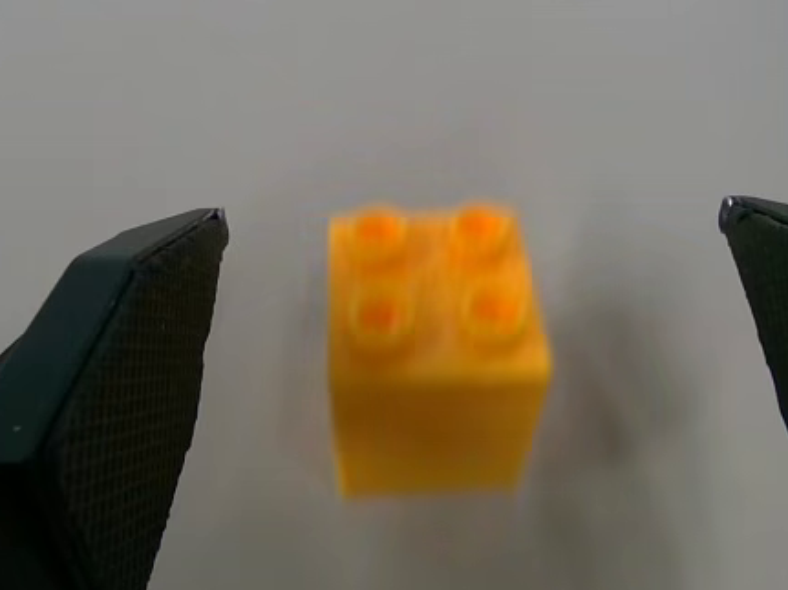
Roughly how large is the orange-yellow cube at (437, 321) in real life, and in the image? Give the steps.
Actual size: about 4.9 cm
Endpoints: (434, 212), (444, 491)
Size in pixels = sqrt((444 - 434)^2 + (491 - 212)^2) = 279 px
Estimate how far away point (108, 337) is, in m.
0.07
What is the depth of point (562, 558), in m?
0.12
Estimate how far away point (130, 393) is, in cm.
6.8
